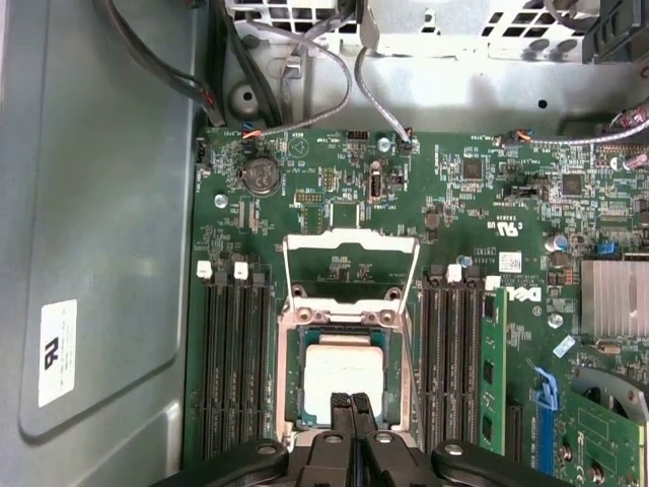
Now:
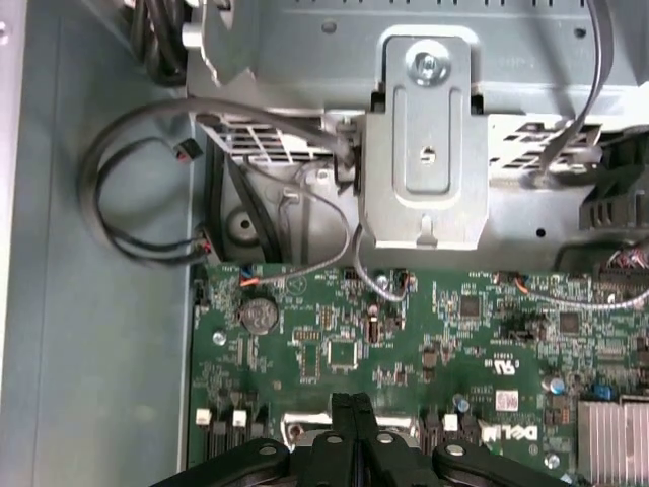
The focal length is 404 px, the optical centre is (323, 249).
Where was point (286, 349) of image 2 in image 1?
[288, 211]
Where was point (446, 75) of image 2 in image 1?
out of view
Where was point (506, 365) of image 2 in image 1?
[509, 227]
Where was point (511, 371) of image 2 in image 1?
[514, 233]
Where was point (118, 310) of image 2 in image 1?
[120, 108]
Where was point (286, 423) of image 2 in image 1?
[288, 286]
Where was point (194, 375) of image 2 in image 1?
[195, 239]
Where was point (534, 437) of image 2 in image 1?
[538, 299]
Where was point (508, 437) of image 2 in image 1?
[511, 299]
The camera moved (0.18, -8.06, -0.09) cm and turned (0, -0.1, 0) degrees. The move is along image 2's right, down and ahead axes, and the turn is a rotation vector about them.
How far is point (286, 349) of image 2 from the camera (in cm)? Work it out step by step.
Match in image 1: (288, 211)
Lens distortion: small
With the camera's turn undone = (288, 211) rotated by (0, 0.1, 0) degrees = (289, 211)
Shift in y = 211 − 349 = -138 px
Pixels from centre = 211 − 249 = -38 px
Depth = (focal length × move down − pixels from centre × move ahead) ÷ shift = (404 × (-8.06) − (-38) × (-0.09)) ÷ (-138) = (-3256.24 − 3.42) ÷ (-138) = -3259.66 ÷ (-138) = 23.6 cm
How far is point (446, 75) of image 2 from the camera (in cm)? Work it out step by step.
Match in image 1: out of view, so can't triangulate
Depth by eye ≈ 15.7 cm
